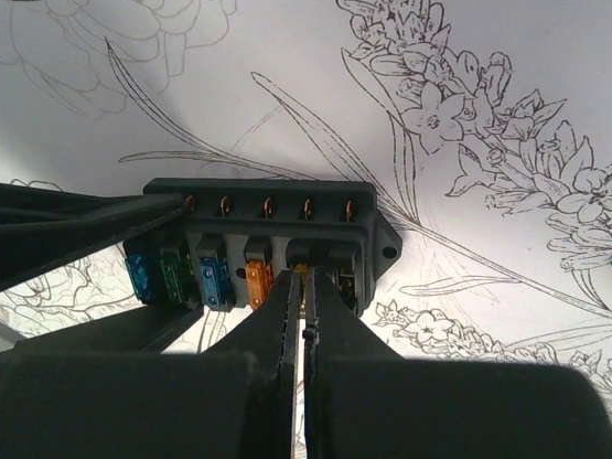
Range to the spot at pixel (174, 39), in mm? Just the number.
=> 150
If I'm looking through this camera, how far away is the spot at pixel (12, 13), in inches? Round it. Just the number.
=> 6
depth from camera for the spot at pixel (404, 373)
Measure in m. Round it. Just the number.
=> 0.03
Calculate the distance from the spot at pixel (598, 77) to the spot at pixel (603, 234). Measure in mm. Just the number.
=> 56
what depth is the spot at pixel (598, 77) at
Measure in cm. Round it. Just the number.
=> 13
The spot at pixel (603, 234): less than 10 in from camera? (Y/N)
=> Y
